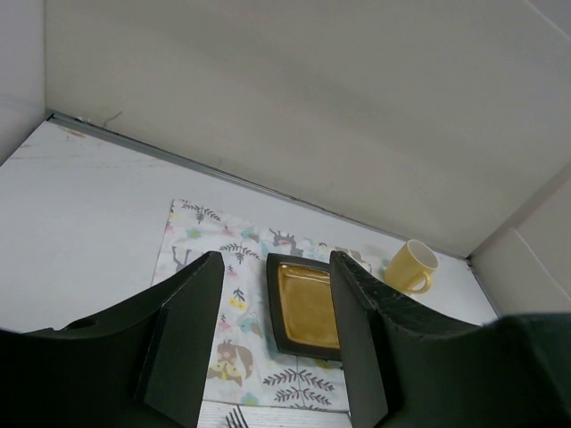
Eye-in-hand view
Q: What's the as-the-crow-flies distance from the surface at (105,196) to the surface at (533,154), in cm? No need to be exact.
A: About 95 cm.
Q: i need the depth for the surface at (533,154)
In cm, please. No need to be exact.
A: About 84 cm.
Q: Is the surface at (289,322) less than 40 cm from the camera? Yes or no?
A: No.
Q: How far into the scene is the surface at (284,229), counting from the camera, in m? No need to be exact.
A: About 0.74 m.
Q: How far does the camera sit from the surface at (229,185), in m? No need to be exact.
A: About 0.76 m.
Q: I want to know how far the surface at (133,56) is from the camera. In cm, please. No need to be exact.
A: About 62 cm.
